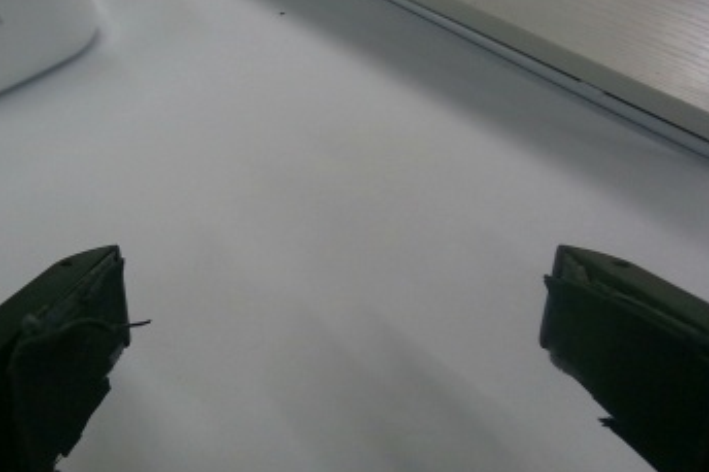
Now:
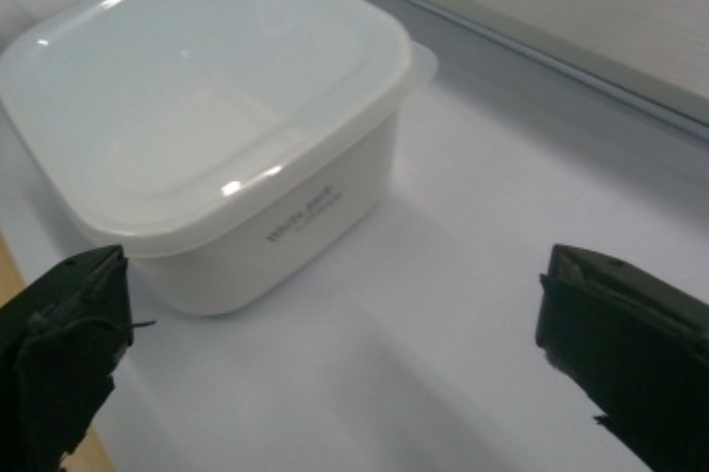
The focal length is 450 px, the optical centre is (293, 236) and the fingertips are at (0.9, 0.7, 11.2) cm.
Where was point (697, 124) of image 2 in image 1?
[561, 74]
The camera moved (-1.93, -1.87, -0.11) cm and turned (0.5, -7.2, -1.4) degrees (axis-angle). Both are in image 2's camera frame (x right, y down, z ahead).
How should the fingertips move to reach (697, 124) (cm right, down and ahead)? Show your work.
Same point in image 1: (561, 74)
Lens distortion: small
Corrected for the turn = (561, 74) rotated by (-0.5, 7.2, 1.4) degrees = (648, 72)
Shift in y = 72 - 124 = -52 px
Pixels from centre = 72 - 236 = -164 px
Depth = (focal length × move down - pixels from centre × move ahead) / shift = (450 × (-1.87) - (-164) × (-0.11)) / (-52) = (-841.5 - 18.04) / (-52) = -859.54 / (-52) = 16.5 cm
Right of the camera ≈ 15.0 cm
Down from the camera ≈ -4.1 cm
Offset = (right, down, depth) - fingertips = (15.0, -4.1, 16.5) - (0.9, 0.7, 11.2) = (14.1, -4.8, 5.3) cm
Would closing now pinch that exact spot? no
